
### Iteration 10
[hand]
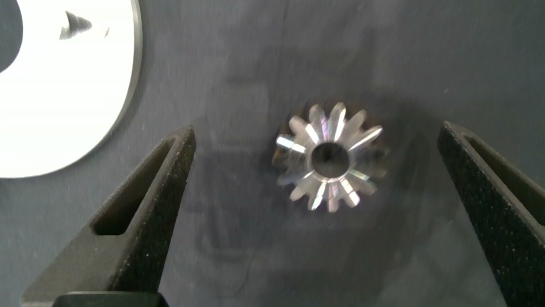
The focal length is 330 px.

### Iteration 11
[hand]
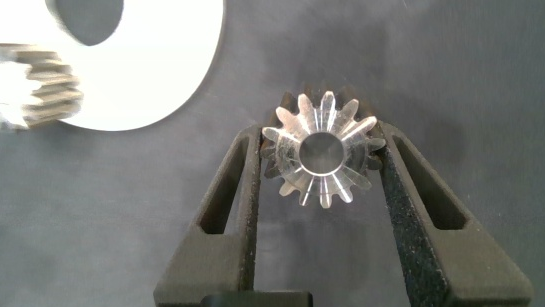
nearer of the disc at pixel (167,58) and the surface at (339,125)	the surface at (339,125)
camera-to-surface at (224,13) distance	16.2 centimeters

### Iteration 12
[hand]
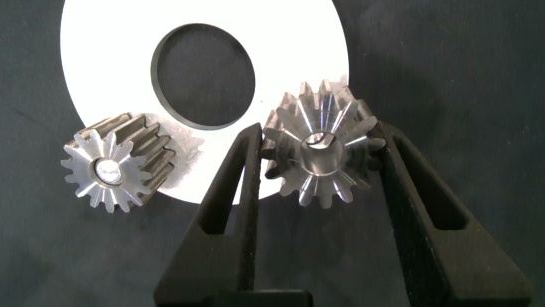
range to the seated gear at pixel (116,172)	15.0 centimeters
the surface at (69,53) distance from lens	16.0 centimeters

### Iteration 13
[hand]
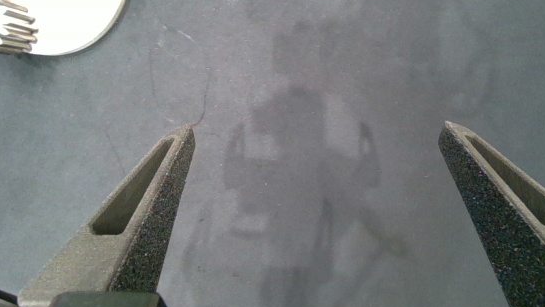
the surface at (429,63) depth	25.1 centimeters
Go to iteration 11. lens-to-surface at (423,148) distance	16.4 centimeters
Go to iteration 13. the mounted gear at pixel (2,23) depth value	23.5 centimeters
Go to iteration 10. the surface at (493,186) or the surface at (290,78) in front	the surface at (493,186)
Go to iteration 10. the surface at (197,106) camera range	14.3 centimeters
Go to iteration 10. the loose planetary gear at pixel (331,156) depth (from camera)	12.2 centimeters
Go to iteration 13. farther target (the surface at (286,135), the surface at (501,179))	the surface at (286,135)
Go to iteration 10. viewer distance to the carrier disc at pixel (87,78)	13.7 centimeters
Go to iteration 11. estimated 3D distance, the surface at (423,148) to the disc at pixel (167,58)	14.0 centimeters
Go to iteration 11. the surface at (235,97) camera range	17.5 centimeters
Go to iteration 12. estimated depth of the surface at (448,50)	14.4 centimeters
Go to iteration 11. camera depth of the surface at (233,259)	7.0 centimeters
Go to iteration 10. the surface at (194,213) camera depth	16.1 centimeters
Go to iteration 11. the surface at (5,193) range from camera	22.3 centimeters
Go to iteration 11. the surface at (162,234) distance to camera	21.1 centimeters
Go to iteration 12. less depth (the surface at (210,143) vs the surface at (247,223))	the surface at (247,223)
